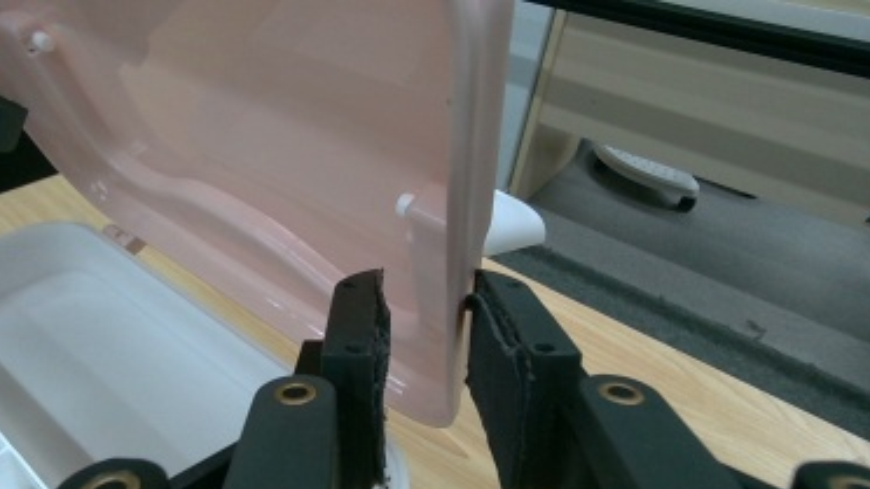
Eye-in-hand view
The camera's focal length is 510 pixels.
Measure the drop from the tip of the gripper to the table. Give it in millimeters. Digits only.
195
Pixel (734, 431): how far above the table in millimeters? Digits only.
0
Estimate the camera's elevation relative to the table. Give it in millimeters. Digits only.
272
